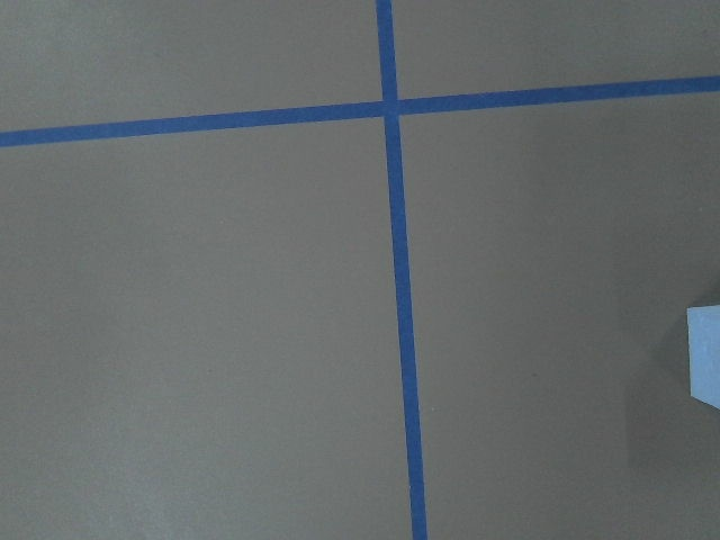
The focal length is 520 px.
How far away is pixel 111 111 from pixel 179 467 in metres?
0.25

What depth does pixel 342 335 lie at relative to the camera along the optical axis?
356mm

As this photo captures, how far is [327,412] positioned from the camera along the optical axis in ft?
1.18

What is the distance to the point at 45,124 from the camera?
35.4 centimetres

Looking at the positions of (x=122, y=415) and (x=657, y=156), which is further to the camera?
(x=122, y=415)

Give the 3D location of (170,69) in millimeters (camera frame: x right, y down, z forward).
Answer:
(-127, -136, 349)

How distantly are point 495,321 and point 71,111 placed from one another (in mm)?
320

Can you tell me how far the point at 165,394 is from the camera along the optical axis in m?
0.36

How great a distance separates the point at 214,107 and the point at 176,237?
0.300ft

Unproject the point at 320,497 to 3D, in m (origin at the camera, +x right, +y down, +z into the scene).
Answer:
(-0.028, 0.157, 0.363)

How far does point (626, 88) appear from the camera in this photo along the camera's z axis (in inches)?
13.40

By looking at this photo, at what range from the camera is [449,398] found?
1.169ft

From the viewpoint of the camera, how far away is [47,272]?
36.0 centimetres

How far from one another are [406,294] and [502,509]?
163 millimetres

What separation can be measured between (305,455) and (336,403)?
0.04 m

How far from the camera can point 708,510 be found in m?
0.35

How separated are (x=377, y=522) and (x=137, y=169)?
29.3 centimetres

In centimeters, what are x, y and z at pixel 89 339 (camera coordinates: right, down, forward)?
(-18.8, 4.6, 36.2)

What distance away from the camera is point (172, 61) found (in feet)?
1.14

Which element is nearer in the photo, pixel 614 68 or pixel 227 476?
pixel 614 68
